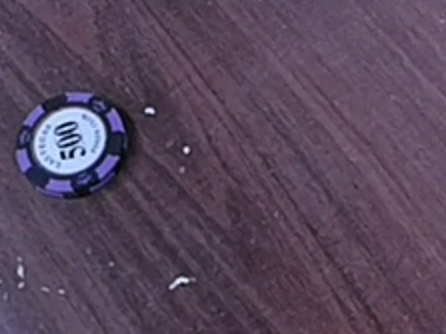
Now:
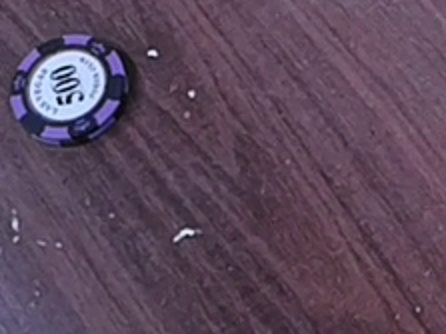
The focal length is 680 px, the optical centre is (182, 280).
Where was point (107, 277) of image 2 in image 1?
[107, 321]
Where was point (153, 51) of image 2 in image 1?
[150, 108]
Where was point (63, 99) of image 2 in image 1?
[66, 153]
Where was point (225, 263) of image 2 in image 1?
[217, 308]
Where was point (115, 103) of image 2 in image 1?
[114, 158]
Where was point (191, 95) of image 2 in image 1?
[185, 151]
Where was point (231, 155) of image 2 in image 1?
[222, 207]
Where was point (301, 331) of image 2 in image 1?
out of view
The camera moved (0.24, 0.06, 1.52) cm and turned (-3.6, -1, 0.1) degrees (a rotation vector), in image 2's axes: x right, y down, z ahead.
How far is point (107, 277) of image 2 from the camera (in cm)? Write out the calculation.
In image 1: (107, 321)
Lens distortion: small
Without the rotation = (107, 321) rotated by (3.6, 1, -0.1) degrees = (119, 278)
Disparity in x = 119 - 107 = 12 px
Pixels from centre = 119 - 182 = -63 px
Depth = (focal length * move right - pixels from centre * move ahead) / disparity = (680 * 0.24 - (-63) * 1.52) / 12 = (163.2 - (-95.76)) / 12 = 258.96 / 12 = 21.6 cm
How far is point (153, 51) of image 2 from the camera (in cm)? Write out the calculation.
In image 1: (150, 108)
Lens distortion: too large to triangulate
Depth by eye ≈ 22.7 cm
